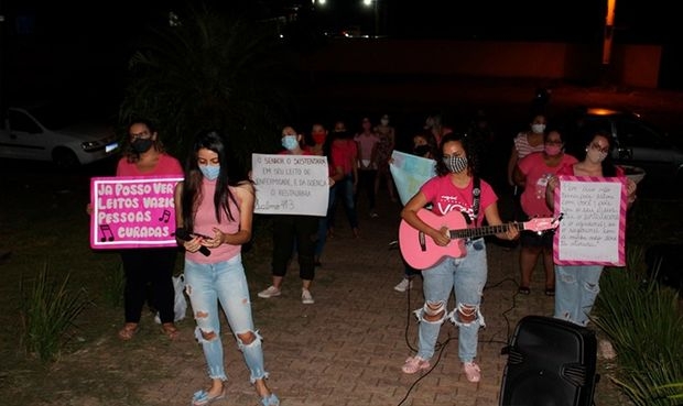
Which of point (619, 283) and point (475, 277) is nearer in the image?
point (475, 277)

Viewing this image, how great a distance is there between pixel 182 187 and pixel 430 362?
253 centimetres

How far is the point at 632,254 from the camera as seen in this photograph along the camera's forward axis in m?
8.41

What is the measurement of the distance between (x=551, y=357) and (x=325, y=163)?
390 centimetres

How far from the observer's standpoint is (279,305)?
8.34 metres

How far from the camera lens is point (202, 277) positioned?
224 inches

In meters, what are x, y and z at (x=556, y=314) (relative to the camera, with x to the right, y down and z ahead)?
(1.79, 0.93, 7.05)

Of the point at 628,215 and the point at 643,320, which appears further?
the point at 628,215

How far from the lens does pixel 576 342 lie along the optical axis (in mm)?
5047

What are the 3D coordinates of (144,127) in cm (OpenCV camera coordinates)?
(-162, -63, 696)

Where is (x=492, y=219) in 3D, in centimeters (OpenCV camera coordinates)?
(110, 12, 612)

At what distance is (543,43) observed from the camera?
41281 millimetres

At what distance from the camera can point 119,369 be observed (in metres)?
6.67

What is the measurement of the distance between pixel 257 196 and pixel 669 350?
14.2 feet

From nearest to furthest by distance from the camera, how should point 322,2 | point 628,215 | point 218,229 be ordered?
point 218,229, point 628,215, point 322,2

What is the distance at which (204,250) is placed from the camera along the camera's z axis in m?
5.48

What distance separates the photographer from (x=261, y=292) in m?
8.73

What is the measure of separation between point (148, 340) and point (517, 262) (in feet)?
15.5

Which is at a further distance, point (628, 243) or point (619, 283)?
point (628, 243)

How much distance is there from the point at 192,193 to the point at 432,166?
9.83 feet

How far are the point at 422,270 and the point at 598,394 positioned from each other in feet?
5.25

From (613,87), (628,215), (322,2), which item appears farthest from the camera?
(322,2)

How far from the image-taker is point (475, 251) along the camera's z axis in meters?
6.16
